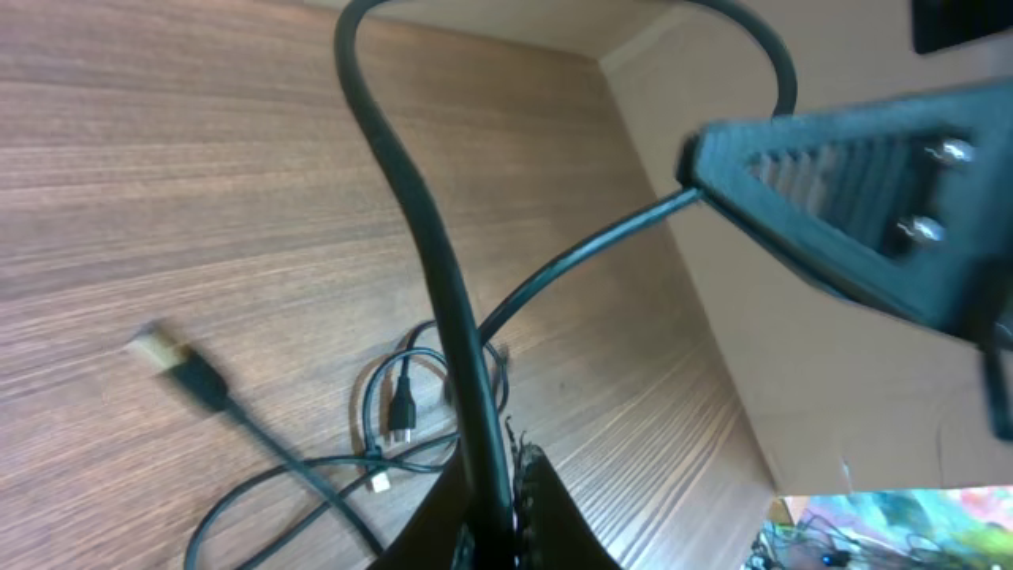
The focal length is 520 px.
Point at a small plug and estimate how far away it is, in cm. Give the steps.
Pixel: (402, 402)
Edges: (402, 372), (402, 442)
Size in the image = 442 − 372 = 70 px
Physical size ≈ 5.6 cm
Distance from the camera = focal length × physical size ÷ size in the image = 520 × 5.6 ÷ 70 = 41.6 cm
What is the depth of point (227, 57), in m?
0.414
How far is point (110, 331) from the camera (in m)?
0.307
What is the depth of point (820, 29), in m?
0.686
